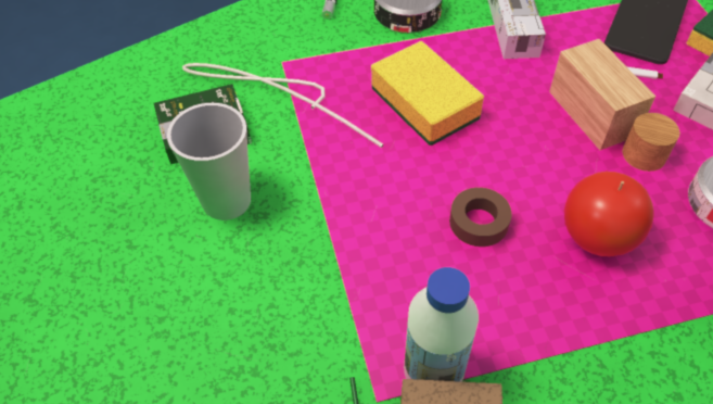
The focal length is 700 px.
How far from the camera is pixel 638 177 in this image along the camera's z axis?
71.8cm

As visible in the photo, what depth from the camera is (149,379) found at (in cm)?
59.7

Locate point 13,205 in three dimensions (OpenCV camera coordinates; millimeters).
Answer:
(-344, 4, 713)

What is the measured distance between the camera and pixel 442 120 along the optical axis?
725 millimetres

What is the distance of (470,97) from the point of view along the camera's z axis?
0.742 metres

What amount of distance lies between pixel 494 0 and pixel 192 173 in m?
0.452

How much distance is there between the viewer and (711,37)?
0.811m

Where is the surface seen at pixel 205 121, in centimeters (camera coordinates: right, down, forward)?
(-14.1, -7.6, 66.1)

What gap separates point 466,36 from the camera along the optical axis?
0.857 meters

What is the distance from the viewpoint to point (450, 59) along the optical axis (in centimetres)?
83.2

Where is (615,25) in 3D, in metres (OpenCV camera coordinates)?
(0.321, -0.218, 0.853)

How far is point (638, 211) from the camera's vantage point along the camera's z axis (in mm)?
608

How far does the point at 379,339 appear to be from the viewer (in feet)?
2.010

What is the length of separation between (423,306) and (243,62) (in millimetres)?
454
